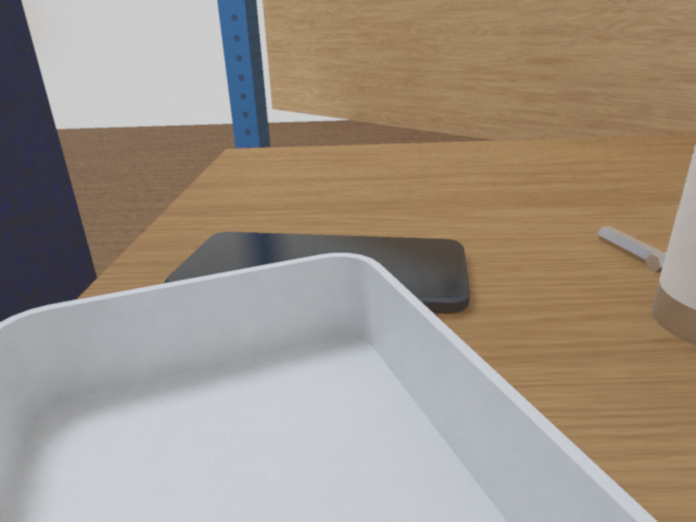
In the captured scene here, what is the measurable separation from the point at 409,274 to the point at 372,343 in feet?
0.187

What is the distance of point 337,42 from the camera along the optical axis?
14.214 feet

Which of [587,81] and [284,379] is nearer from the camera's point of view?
[284,379]

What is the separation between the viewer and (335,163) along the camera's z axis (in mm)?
483

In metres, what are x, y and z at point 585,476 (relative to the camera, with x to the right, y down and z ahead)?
(0.047, 0.042, 0.097)

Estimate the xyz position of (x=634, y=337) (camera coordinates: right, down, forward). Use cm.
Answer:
(11.8, 3.2, 20.5)

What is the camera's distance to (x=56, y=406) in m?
0.173

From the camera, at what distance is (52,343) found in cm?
16.6

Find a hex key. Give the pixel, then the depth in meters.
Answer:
(632, 248), 0.270 meters

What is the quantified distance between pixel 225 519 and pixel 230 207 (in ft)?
0.889

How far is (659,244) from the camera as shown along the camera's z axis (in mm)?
288

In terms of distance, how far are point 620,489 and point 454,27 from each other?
12.696ft

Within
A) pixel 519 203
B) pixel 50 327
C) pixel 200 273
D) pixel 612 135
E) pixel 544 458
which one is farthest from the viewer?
pixel 612 135

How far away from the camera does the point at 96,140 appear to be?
3.989 m

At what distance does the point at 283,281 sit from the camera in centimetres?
18.9

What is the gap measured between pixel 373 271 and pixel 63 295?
50.8 cm

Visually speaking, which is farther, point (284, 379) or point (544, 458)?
point (284, 379)

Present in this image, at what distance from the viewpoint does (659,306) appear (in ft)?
0.700
